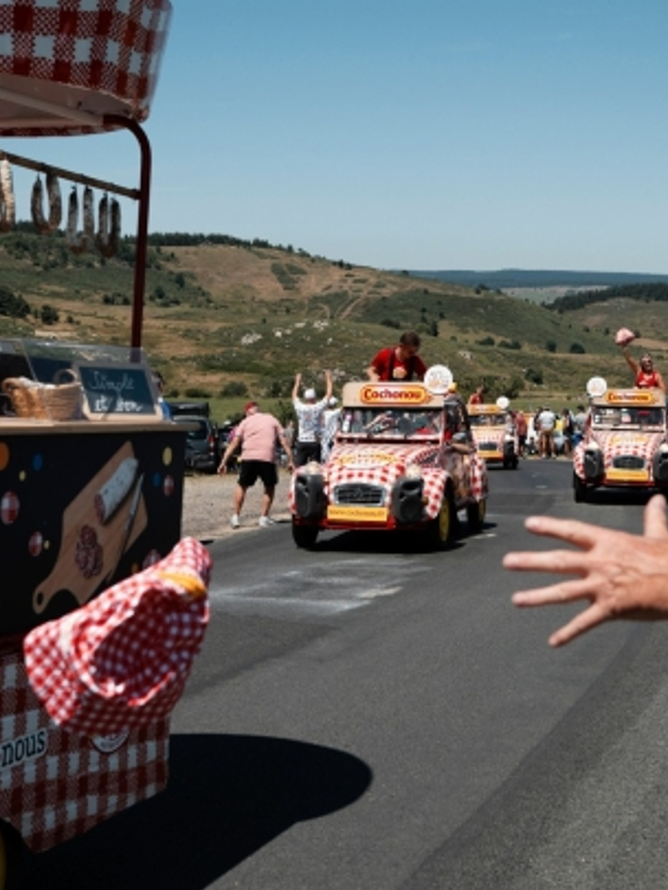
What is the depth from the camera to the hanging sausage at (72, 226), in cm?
518.8
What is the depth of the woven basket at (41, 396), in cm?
419.9
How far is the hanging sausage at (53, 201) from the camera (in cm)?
496.5
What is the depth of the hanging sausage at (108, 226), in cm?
530.5
